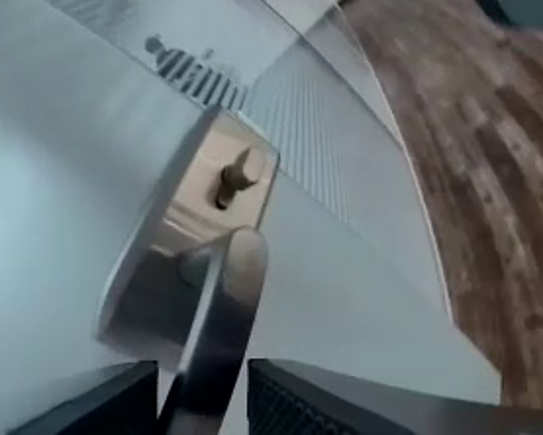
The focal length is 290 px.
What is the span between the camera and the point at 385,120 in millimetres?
1396

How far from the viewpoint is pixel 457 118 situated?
128.2 centimetres

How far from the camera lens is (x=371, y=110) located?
131.0 cm

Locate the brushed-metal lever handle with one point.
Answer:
[214,306]

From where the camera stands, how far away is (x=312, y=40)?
1297 millimetres

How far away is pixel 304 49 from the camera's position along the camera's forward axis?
1.123m

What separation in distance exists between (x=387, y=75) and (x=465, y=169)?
1.036m

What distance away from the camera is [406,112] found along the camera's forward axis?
152.6 cm

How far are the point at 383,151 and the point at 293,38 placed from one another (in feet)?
1.875

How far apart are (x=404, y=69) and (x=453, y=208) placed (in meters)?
1.152

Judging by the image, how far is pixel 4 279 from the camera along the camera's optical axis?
0.181 metres

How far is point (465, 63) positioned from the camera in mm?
1427

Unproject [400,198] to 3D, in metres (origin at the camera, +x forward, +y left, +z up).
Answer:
(0.986, -0.434, 0.061)

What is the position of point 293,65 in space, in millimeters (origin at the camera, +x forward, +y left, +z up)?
(924, -84, 497)
